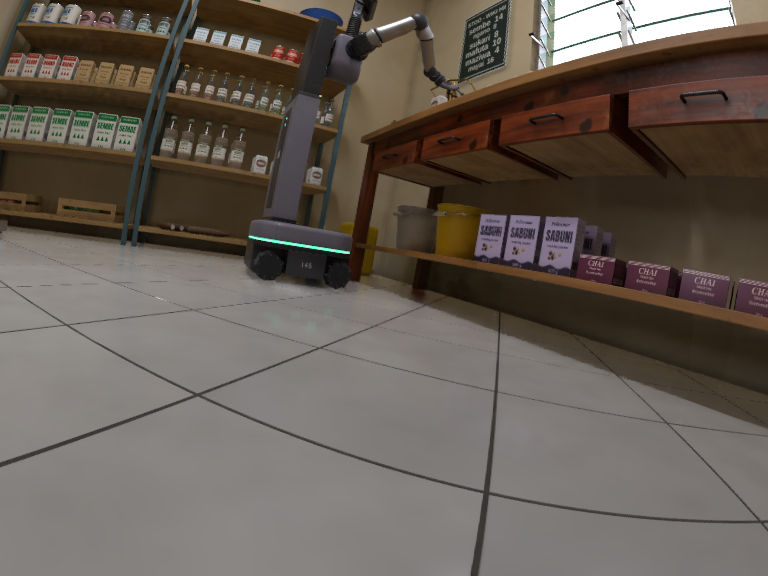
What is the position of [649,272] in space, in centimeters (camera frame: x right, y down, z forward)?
(65.9, -3.8, 82.5)

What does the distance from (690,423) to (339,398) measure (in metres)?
0.63

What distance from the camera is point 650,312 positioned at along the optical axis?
124.4 centimetres

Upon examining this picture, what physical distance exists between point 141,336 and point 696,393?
1.22 metres

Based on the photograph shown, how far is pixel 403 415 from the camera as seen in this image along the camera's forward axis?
1.553ft

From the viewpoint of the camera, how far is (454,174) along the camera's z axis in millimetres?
1846

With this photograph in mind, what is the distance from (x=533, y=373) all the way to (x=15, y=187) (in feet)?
10.44

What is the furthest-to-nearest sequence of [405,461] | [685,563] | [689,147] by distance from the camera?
[689,147] > [405,461] > [685,563]

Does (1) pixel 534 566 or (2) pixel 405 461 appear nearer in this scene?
(1) pixel 534 566

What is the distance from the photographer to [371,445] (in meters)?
0.38

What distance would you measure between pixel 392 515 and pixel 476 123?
4.536 feet

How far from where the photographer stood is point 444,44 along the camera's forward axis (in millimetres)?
2677

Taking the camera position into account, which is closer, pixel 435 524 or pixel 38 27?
pixel 435 524

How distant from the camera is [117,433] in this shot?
280 millimetres

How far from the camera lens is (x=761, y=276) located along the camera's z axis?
860 mm

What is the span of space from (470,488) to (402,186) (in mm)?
2877

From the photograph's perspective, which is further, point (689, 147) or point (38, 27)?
point (38, 27)

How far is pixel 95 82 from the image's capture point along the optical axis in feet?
5.58

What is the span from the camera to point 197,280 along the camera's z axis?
4.054 ft

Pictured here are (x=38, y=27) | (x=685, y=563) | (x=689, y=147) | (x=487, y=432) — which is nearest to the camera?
(x=685, y=563)

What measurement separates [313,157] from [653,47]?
8.131ft

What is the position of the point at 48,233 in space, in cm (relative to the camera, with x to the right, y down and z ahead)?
(-212.7, -34.5, 184.5)

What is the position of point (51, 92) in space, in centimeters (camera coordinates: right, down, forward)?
(-218.9, -128.7, 170.7)
